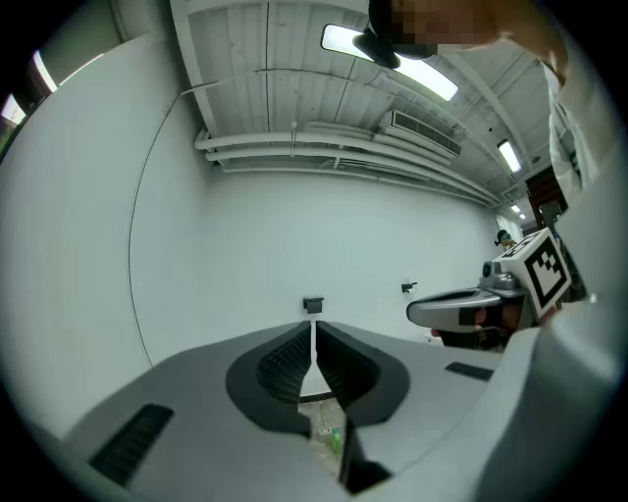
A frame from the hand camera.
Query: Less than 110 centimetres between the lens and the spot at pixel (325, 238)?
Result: no
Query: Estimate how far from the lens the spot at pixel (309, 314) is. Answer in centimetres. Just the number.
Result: 131.1
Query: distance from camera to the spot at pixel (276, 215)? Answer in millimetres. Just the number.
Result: 1493
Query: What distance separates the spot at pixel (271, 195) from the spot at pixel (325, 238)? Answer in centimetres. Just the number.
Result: 76.1
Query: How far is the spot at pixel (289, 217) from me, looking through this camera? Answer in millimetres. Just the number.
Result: 1509
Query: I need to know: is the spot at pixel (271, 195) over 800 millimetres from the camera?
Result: yes
